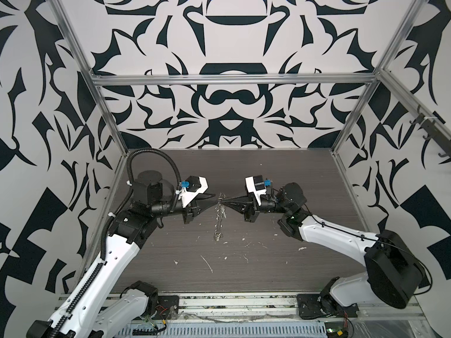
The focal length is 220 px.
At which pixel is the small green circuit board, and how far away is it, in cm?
(336, 333), 71.6 cm
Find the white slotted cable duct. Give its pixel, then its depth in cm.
(277, 327), 72.5 cm
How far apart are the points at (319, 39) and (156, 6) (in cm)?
60.2
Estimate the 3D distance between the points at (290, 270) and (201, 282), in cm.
33.6
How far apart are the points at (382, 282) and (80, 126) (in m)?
1.07
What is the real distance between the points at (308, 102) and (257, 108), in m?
0.24
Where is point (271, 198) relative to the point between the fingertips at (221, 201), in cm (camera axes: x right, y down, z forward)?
14.3, -1.2, -1.4
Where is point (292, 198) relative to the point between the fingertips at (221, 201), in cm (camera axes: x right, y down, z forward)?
18.7, -1.8, -6.4
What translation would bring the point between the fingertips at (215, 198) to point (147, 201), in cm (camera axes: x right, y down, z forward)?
-15.4, -0.9, -12.8
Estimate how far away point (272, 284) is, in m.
0.81
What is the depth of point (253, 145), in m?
1.25
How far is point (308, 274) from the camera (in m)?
0.83
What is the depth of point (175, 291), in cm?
79.0
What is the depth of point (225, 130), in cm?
118.4
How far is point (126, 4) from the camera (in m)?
0.76
